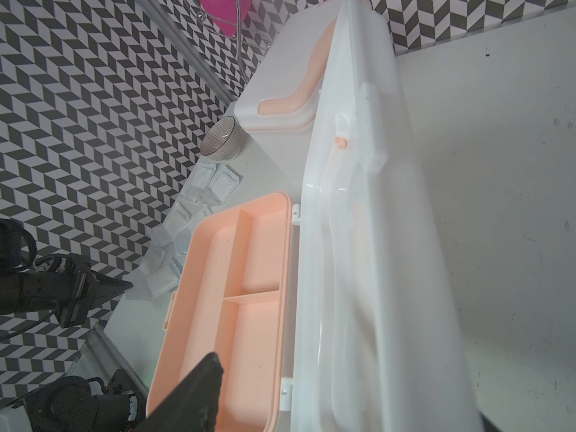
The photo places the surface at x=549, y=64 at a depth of 12 inches.
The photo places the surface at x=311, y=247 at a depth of 8 inches.
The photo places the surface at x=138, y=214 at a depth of 26 inches.
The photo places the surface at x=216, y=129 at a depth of 24 inches.
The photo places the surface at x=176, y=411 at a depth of 3 inches.
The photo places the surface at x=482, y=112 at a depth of 13 inches.
